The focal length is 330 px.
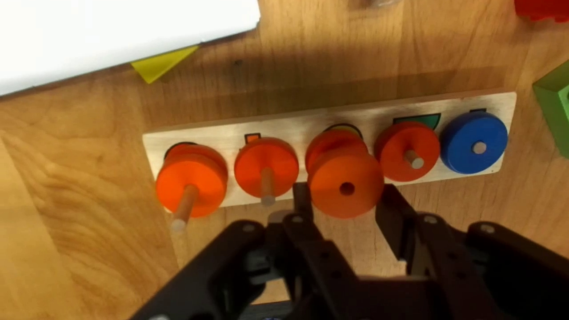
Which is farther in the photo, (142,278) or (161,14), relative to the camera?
(142,278)

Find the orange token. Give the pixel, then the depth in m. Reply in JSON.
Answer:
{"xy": [330, 190], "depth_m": 0.159}

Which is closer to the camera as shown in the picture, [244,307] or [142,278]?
[244,307]

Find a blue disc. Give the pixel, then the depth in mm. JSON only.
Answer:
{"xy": [462, 137], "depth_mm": 181}

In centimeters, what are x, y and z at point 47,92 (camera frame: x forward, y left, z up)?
(17.6, 12.8, 3.8)

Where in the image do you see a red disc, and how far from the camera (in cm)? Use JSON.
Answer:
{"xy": [397, 148], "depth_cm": 18.0}

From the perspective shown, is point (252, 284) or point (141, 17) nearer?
point (252, 284)

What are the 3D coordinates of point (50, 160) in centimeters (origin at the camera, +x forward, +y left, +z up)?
(19.3, 13.9, 0.1)

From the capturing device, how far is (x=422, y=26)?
17.5 cm

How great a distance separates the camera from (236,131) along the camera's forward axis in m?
0.180

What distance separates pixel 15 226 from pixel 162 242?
0.092 meters

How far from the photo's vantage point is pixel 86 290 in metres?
0.240

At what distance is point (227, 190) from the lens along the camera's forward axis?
0.196m

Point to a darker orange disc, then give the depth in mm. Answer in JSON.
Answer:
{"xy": [324, 145], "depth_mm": 174}

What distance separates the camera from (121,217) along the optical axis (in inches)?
8.45

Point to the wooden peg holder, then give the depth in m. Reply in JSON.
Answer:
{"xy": [291, 126], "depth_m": 0.181}

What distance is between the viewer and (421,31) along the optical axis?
0.577 feet

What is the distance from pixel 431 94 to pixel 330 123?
65 mm

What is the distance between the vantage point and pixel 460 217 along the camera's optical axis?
0.772 ft

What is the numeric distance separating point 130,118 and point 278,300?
17.5 centimetres

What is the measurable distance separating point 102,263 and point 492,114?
0.267 metres

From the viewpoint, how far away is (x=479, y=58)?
0.185m
